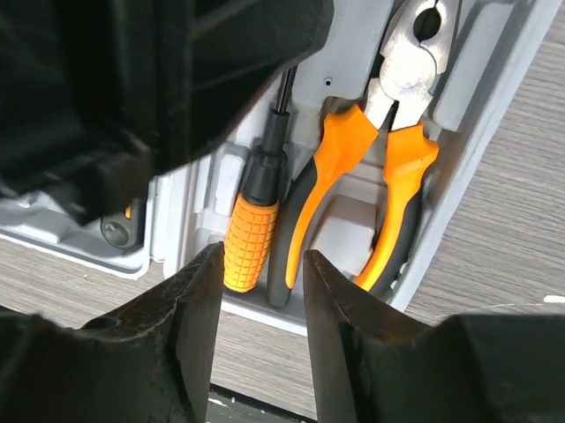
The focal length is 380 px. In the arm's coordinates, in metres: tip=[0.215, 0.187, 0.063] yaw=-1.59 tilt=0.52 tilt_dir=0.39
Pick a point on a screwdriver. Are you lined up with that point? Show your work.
Screwdriver: at (255, 207)
Spot straight below the gripper: (277, 224)
Gap right in the image ≈ -0.010 m
Gap up in the image ≈ 0.009 m
Image right, in the arm's axes = (cos(yaw), sin(yaw)) = (cos(-1.59), sin(-1.59)) = (-0.019, -1.000)
Image up, in the arm's axes = (-sin(yaw), cos(yaw)) = (1.000, -0.019)
Move = gap right × image right + gap up × image up = -0.010 × (-0.019, -1.000) + 0.009 × (1.000, -0.019) = (0.009, 0.010) m
New position = tip + move = (0.215, 0.187) + (0.009, 0.010) = (0.224, 0.197) m
Length of the move = √(0.009² + 0.010²) = 0.013 m
Lined up (within 0.02 m)? 0.013 < 0.02, so yes
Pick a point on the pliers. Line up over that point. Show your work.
Pliers: at (417, 44)
Spot straight below the gripper: (277, 224)
Gap right in the image ≈ 0.050 m
Gap up in the image ≈ 0.076 m
Image right, in the arm's axes = (cos(yaw), sin(yaw)) = (cos(-1.59), sin(-1.59)) = (-0.019, -1.000)
Image up, in the arm's axes = (-sin(yaw), cos(yaw)) = (1.000, -0.019)
Move = gap right × image right + gap up × image up = 0.050 × (-0.019, -1.000) + 0.076 × (1.000, -0.019) = (0.075, -0.051) m
New position = tip + move = (0.215, 0.187) + (0.075, -0.051) = (0.290, 0.136) m
Length of the move = √(0.075² + (-0.051)²) = 0.091 m
Lined up already (within 0.02 m)? 0.091 ≥ 0.02, so no
